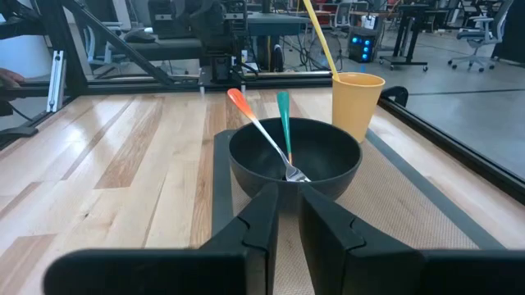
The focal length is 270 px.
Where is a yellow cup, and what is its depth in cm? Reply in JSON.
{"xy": [356, 91], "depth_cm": 39.2}
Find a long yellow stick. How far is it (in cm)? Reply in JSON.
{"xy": [336, 74], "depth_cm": 41.1}
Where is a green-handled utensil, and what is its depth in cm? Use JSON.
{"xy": [283, 99], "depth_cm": 36.2}
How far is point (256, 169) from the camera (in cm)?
34.2
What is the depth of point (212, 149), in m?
0.430
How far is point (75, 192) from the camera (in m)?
0.329
